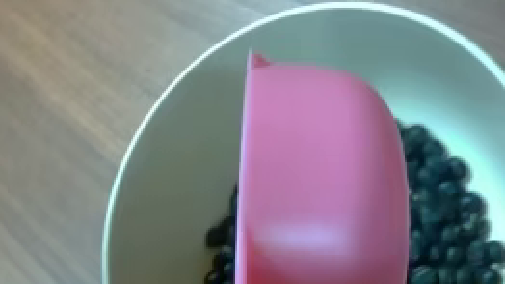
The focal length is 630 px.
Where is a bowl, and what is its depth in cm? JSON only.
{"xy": [444, 87], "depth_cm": 24.3}
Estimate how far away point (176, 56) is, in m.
0.418
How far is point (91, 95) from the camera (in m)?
0.443
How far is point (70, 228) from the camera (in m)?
0.405
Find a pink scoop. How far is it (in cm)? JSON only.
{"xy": [320, 182], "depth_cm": 12.3}
